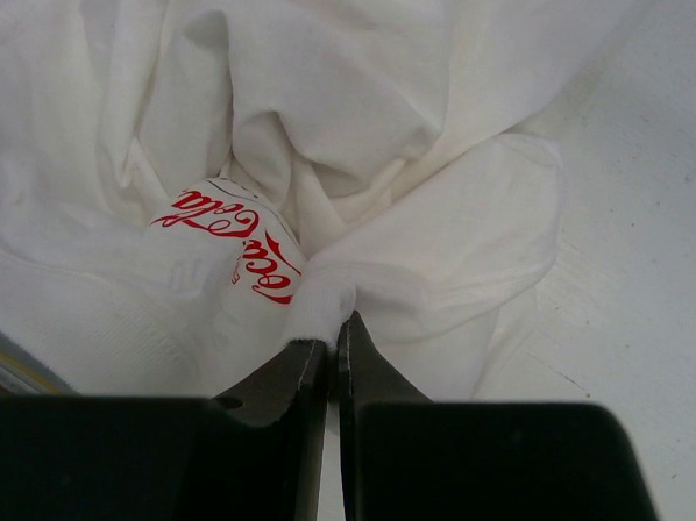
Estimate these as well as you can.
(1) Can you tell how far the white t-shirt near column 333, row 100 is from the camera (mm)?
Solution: 172
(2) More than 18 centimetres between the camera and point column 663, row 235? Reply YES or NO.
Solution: YES
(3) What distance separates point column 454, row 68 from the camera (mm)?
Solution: 203
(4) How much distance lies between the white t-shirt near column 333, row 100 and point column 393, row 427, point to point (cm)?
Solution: 15.7
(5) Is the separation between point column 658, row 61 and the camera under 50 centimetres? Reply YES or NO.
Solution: YES
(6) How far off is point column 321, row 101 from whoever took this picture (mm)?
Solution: 171
